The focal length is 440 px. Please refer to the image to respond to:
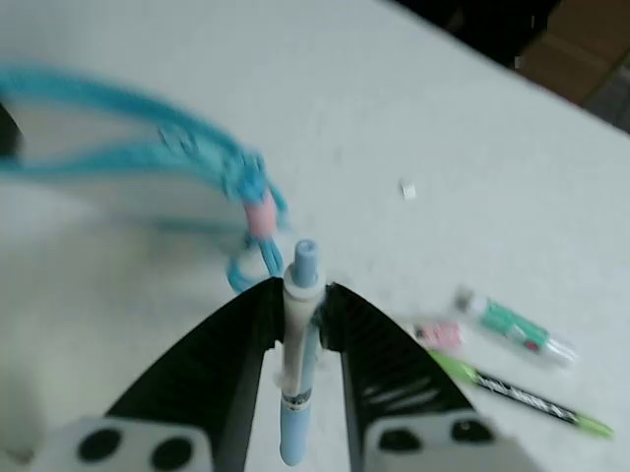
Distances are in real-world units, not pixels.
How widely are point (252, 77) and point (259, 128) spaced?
0.188 feet

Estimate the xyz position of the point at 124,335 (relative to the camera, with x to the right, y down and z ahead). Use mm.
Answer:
(-151, 75, 336)

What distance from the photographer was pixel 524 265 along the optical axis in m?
0.375

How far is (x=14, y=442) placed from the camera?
304 millimetres

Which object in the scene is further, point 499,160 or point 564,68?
point 564,68

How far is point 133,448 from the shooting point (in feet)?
0.241

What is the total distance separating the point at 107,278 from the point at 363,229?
0.687 ft

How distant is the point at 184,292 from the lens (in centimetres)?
35.1

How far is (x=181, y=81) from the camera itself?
418 millimetres

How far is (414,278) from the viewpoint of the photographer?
0.366 meters

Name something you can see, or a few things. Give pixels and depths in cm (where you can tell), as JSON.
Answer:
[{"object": "light blue pen", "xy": [298, 334]}, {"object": "green pen", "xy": [522, 398], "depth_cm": 33.1}, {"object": "green-and-white tube", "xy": [512, 324], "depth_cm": 33.6}]

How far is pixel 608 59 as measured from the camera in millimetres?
1007

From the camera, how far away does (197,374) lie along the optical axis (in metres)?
0.098

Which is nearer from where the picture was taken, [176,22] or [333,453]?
[333,453]

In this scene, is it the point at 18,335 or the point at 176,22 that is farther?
the point at 176,22

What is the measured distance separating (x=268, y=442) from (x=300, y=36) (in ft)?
1.219

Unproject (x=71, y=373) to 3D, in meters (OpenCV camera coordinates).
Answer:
(-0.185, 0.100, 0.325)

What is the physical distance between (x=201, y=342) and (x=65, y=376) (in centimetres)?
27.7
